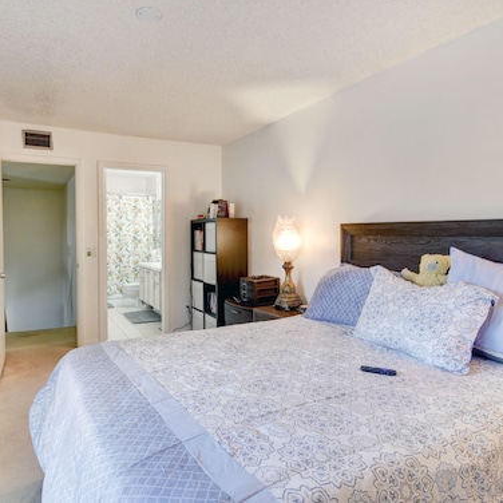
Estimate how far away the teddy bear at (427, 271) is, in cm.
208.0
